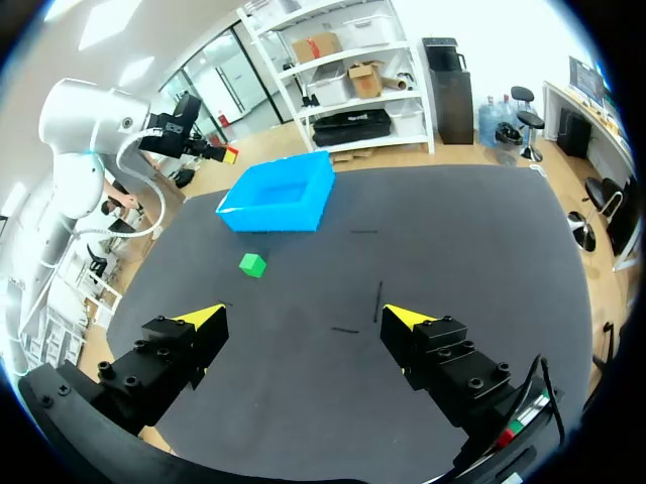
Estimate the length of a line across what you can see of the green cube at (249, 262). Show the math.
Real span ≈ 4.6 cm
Endpoints: (242, 257), (263, 272)
Span in the image = sqrt((263 - 242)^2 + (272 - 257)^2) = 26 px
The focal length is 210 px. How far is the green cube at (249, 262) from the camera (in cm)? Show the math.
Depth = focal length * real span / span in the image = 210 * 4.6 / 26 = 37.2 cm
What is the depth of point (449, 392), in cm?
4.1
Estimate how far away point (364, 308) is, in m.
0.262
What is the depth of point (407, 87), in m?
1.234
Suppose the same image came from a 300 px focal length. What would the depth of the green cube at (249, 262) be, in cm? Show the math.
Depth = focal length * real span / span in the image = 300 * 4.6 / 26 = 53.1 cm
